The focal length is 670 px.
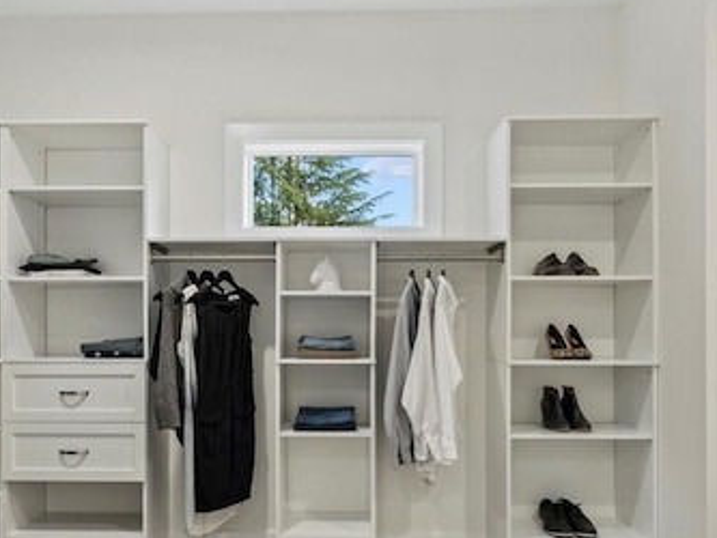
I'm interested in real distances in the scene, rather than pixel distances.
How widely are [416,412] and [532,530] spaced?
35.0 inches

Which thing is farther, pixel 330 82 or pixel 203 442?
pixel 330 82

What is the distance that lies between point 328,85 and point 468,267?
1198 millimetres

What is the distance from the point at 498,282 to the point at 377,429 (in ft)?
3.06

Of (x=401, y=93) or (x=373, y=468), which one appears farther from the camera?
(x=401, y=93)

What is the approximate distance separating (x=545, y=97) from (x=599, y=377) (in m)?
1.46

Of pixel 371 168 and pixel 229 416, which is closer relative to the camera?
pixel 229 416

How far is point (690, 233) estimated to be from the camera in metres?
2.80

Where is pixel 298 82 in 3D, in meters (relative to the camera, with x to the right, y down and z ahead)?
(-0.32, -0.96, 3.57)

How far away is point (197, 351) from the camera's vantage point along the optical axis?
303 cm

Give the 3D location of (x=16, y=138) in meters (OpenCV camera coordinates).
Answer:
(-1.64, -0.62, 3.18)

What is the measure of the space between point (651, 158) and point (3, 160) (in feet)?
9.73

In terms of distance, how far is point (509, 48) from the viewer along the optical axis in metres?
3.59

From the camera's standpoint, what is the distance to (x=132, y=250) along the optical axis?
3.49 m

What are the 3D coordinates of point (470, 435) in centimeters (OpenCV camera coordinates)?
(57, 87, 346)

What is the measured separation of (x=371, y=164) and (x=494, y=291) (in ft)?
3.10

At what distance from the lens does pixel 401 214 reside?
142 inches

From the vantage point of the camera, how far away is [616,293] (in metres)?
3.45

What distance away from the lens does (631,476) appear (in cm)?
324

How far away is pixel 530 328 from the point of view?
346 centimetres

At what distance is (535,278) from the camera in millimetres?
3121
